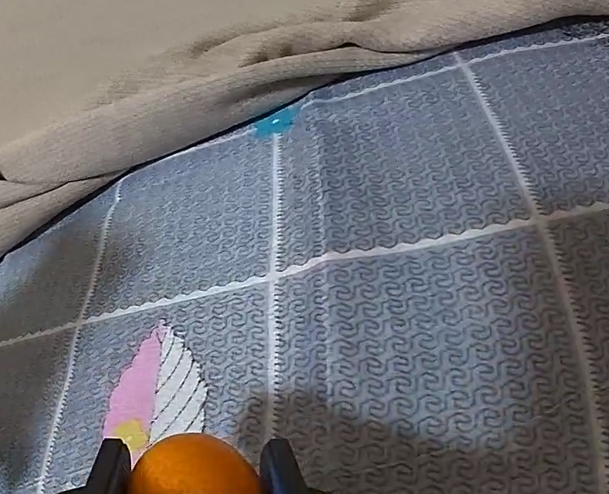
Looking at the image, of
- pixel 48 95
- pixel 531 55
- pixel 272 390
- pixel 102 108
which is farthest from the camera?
pixel 48 95

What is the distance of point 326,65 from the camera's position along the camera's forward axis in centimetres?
23.4

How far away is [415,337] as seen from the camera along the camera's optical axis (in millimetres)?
149

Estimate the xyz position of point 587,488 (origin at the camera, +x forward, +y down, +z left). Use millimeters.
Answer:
(101, 59, -82)

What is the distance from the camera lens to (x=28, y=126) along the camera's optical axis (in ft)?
0.949

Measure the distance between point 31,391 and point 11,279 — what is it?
4.18 inches

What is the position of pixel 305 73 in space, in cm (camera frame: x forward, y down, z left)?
(23.5, -9.0, -0.4)

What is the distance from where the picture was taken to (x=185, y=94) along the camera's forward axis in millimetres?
234

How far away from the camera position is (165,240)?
8.95 inches

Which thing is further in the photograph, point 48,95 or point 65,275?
point 48,95

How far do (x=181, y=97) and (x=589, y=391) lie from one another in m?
0.221

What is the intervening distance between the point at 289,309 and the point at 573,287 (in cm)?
10.2

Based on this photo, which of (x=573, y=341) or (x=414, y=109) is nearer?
(x=573, y=341)

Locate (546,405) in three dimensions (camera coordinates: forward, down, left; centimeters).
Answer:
(12.0, 4.1, -7.3)

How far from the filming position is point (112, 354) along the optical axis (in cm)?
19.2

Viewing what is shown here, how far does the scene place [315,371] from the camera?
15.4 cm

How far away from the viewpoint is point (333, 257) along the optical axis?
18.1cm

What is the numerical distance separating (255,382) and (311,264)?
0.163 feet

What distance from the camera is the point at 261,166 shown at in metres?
0.232

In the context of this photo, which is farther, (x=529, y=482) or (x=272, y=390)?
(x=272, y=390)

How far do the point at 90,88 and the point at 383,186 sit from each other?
7.99 inches

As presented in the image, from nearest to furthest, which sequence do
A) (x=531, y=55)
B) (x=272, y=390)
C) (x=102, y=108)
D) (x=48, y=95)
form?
(x=272, y=390) < (x=531, y=55) < (x=102, y=108) < (x=48, y=95)

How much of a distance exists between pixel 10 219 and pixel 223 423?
0.714 ft
